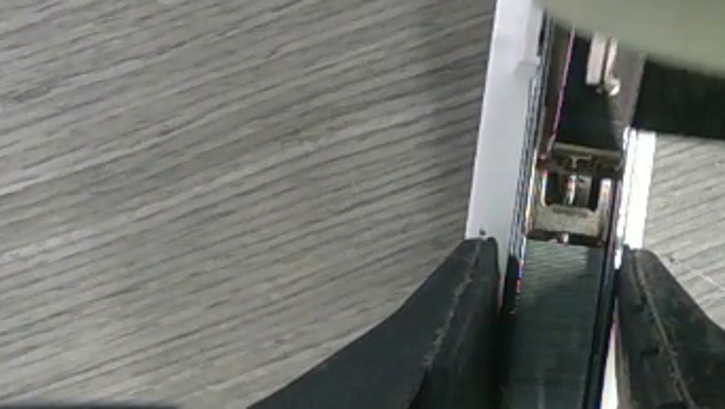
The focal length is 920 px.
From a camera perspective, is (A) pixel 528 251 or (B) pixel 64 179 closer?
(A) pixel 528 251

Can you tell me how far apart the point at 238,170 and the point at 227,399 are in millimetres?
39

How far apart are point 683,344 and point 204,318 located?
0.092 m

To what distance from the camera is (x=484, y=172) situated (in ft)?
0.496

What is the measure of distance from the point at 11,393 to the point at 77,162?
40 millimetres

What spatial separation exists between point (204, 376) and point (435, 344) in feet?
0.238

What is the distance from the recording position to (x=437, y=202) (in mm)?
160

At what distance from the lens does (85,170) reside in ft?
0.545

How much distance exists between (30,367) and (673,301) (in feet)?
0.361

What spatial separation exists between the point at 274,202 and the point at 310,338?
0.95 inches

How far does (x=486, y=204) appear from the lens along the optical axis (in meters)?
0.151

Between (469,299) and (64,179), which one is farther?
(64,179)

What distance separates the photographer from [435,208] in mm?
161

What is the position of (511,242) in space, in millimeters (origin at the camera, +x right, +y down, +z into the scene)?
(24, 6, 143)

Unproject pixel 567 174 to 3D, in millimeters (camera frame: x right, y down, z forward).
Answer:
(30, -4, 133)

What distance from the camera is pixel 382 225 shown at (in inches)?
6.37

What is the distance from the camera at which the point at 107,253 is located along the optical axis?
0.547 feet

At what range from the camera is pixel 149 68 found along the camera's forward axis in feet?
0.538

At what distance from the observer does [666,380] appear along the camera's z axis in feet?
0.289

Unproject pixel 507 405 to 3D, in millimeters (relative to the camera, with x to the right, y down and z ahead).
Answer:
(23, 32, 144)
